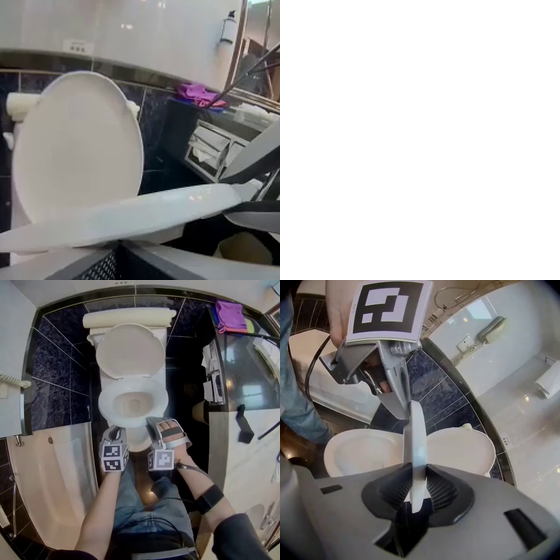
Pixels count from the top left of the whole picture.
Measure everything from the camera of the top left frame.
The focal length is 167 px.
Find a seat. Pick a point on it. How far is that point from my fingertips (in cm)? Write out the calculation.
Where the fingertips would meet: at (129, 232), depth ~ 11.0 cm
Seat: at (132, 213), depth ~ 7.2 cm
Ahead = object depth - fingertip depth = 7.2 - 11.0 = -3.8 cm
Right of the fingertips ~ -0.1 cm
Down from the fingertips ~ -2.8 cm
Total distance = sqrt(ahead**2 + right**2 + down**2) = sqrt((-3.8)**2 + (-0.1)**2 + (-2.8)**2) = 4.7 cm
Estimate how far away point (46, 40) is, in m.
0.45
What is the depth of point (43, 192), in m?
0.41
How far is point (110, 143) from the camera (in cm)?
45.7
